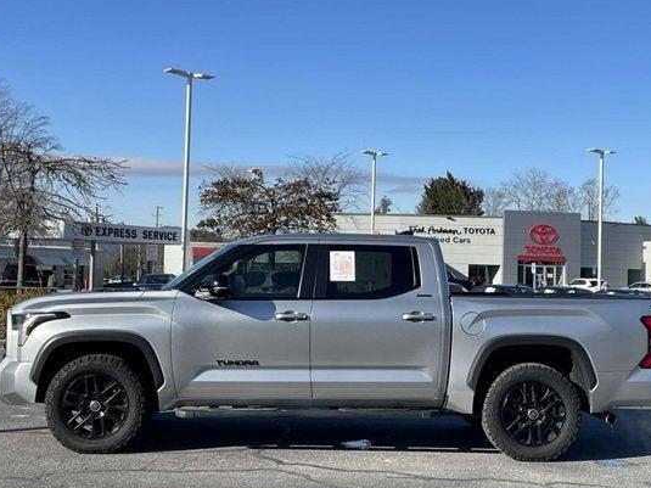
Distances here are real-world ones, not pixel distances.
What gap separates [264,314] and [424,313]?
4.49ft

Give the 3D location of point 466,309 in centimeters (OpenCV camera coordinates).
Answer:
(122, 57, 708)

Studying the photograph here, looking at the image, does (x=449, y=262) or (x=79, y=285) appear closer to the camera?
(x=79, y=285)

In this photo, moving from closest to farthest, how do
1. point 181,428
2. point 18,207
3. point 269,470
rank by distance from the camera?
point 269,470, point 181,428, point 18,207

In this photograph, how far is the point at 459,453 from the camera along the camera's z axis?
295 inches

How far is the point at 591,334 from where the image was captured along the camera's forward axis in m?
7.05

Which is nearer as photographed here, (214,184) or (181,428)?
(181,428)

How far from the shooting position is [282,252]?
7.29 meters

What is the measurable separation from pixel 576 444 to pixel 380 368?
2363 mm

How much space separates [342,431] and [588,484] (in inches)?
107

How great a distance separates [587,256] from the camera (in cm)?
5777

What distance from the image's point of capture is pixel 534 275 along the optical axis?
55.5 metres

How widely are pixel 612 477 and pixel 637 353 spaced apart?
3.61ft

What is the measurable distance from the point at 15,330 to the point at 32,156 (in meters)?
17.3

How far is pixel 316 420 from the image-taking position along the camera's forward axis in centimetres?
899

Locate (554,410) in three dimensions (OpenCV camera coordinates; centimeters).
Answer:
(199, 145, 710)

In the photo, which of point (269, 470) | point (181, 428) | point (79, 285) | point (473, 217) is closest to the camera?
point (269, 470)

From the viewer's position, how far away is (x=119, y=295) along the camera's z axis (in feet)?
23.4

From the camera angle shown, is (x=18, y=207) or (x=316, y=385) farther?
(x=18, y=207)

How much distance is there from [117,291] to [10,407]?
123 inches

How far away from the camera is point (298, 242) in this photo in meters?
7.33

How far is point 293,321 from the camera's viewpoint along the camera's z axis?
6977 millimetres

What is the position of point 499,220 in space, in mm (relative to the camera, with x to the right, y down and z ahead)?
(11892, -1578, 55776)
